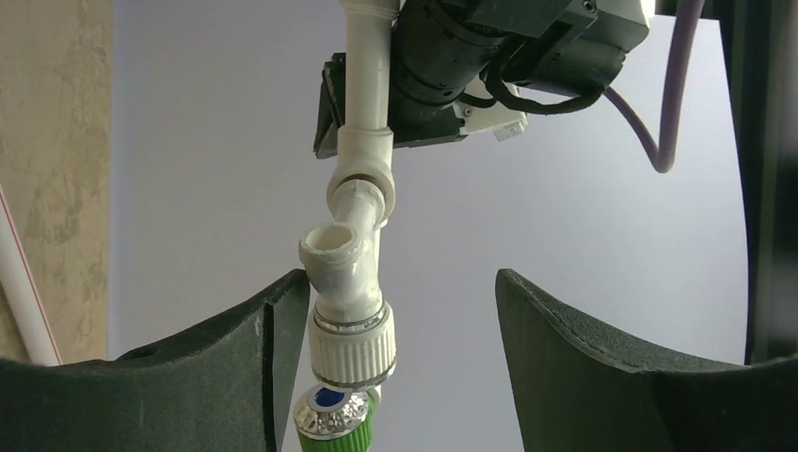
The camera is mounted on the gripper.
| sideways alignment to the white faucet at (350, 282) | left 0.019 metres |
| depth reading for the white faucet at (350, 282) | 0.148 metres |
